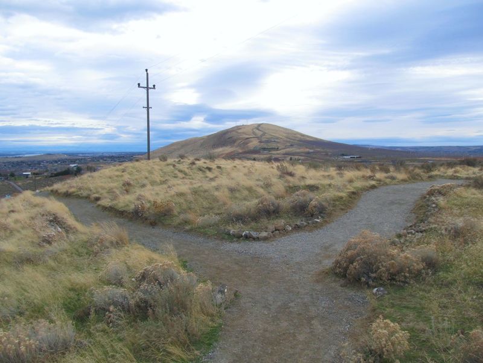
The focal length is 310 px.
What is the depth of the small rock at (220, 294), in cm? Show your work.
Endpoints: (220, 284), (220, 305)
Physical span ≈ 35.2 cm
Span in the image = 305 - 284 = 21 px
Distance from the camera = focal length * physical span / span in the image = 310 * 35.2 / 21 = 519.6 cm
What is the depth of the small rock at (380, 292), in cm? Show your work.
Endpoints: (372, 292), (387, 292)
Physical span ≈ 24.8 cm
Span in the image = 387 - 372 = 15 px
Distance from the camera = focal length * physical span / span in the image = 310 * 24.8 / 15 = 512.5 cm
